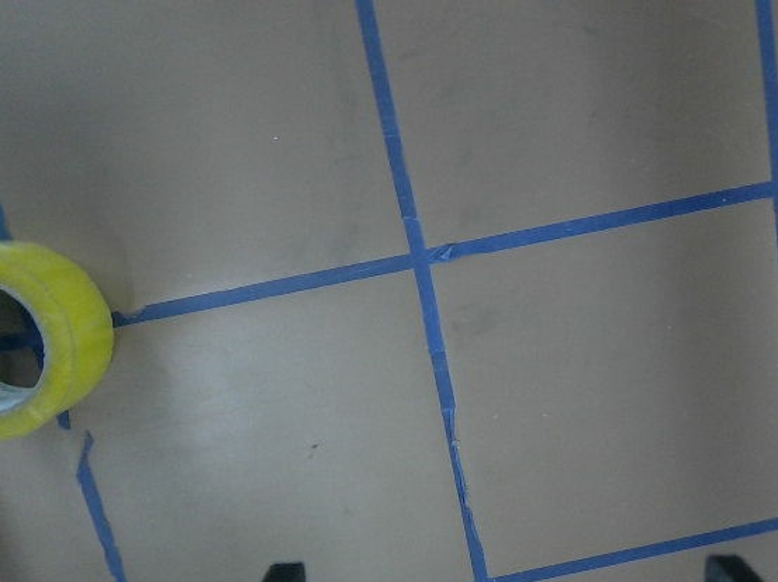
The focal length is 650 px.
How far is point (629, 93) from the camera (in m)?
0.404
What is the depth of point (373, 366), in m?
0.431
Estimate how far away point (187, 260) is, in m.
0.408
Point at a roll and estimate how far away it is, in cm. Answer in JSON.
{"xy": [66, 308], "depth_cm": 37.0}
